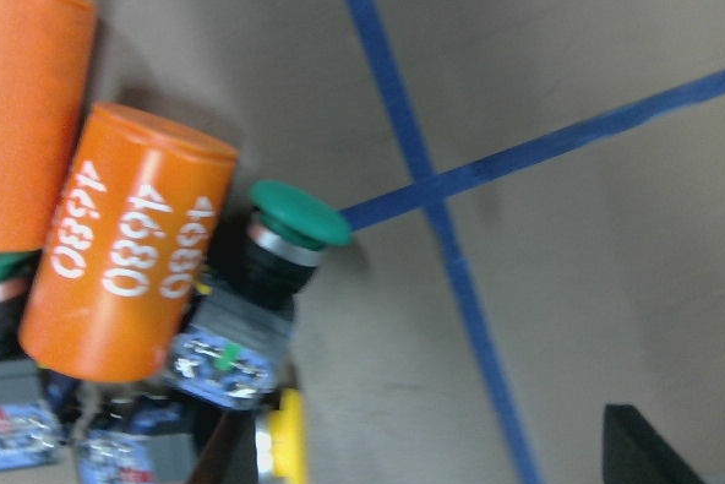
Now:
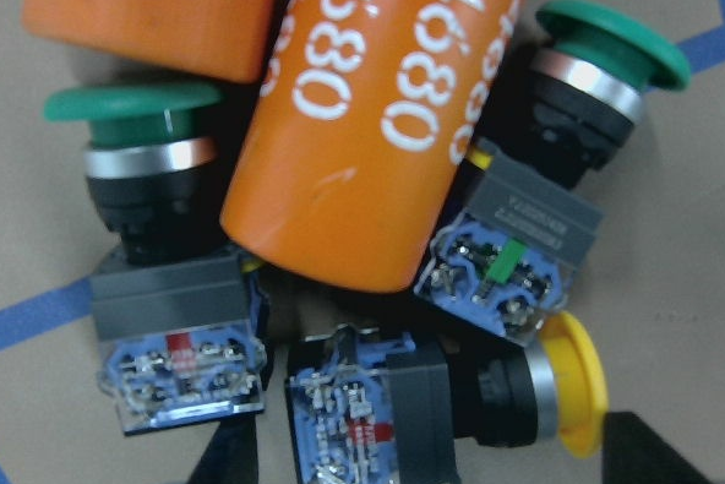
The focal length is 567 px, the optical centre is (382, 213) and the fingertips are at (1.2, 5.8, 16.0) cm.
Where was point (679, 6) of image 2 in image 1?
[378, 172]
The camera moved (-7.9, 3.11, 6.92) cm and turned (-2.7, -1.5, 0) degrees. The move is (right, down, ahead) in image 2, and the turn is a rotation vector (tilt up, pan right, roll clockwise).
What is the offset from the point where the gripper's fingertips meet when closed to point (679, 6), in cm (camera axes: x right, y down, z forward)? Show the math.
Same point in image 1: (378, 172)
Lens distortion: small
Without the rotation = (378, 172) rotated by (2.7, 1.5, 0) degrees = (393, 145)
Shift in x = 393 − 679 = -286 px
Pixels from centre = 393 − 382 = 11 px
Depth = (focal length × move right − pixels from centre × move ahead) / shift = (567 × (-7.9) − 11 × 6.92) / (-286) = (-4479.3 − 76.12) / (-286) = -4555.42 / (-286) = 15.9 cm
Right of the camera = (x − centre x) × depth / focal length = (679 − 382) × 15.9 / 567 = 8.3 cm
Down from the camera = (y − centre y) × depth / focal length = (6 − 213) × 15.9 / 567 = -5.8 cm
Offset = (right, down, depth) − fingertips = (8.3, -5.8, 15.9) − (1.2, 5.8, 16.0) = (7.1, -11.6, -0.1) cm
Between the fingers? no
